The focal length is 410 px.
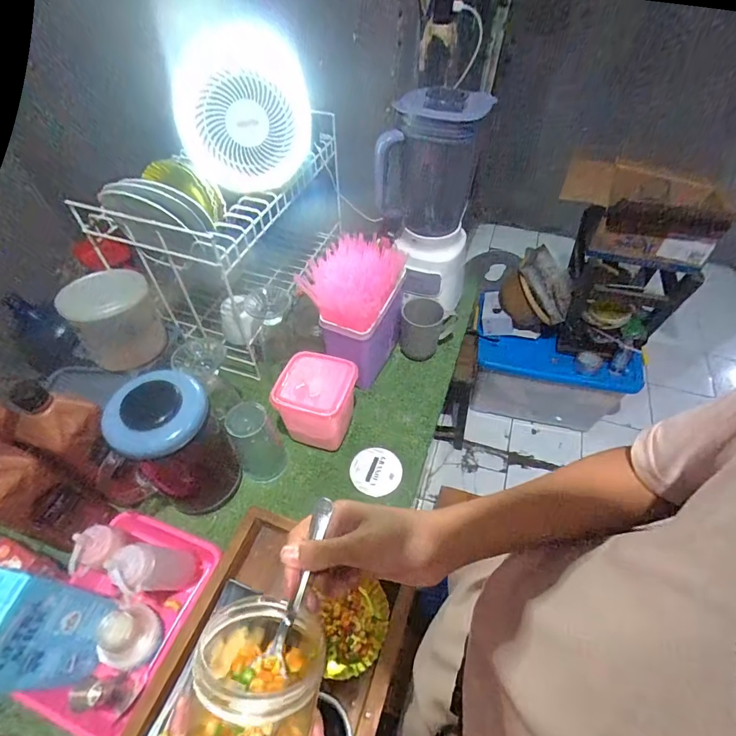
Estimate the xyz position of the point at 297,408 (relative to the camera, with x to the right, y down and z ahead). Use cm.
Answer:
(-10.4, 5.9, 60.0)

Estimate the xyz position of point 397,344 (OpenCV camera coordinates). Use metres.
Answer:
(0.058, -0.047, 0.817)

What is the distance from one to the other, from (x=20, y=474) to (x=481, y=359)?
1.42 meters

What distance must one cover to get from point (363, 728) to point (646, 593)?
377 mm

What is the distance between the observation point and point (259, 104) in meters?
0.59

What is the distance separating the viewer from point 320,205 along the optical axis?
921mm

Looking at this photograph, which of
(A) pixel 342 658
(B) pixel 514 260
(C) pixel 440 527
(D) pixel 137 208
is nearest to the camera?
(C) pixel 440 527

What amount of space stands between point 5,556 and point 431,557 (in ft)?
1.71

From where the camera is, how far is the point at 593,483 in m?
0.36

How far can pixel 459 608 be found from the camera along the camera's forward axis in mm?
399

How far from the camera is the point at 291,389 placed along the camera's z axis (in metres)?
0.62

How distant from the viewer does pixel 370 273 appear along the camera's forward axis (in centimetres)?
61.7

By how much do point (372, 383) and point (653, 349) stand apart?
7.342 ft

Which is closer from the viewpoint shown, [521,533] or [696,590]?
[696,590]

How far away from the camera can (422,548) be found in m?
0.31

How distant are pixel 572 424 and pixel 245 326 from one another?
5.320 feet

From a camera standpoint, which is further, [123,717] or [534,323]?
[534,323]

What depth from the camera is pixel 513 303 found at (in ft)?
5.27

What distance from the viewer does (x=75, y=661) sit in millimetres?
469

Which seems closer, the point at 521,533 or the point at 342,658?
the point at 521,533

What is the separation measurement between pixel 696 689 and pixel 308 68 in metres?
1.19

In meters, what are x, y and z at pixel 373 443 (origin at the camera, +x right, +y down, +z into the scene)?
(0.009, 0.129, 0.696)

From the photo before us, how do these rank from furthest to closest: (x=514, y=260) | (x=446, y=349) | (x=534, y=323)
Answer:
(x=514, y=260) > (x=534, y=323) > (x=446, y=349)
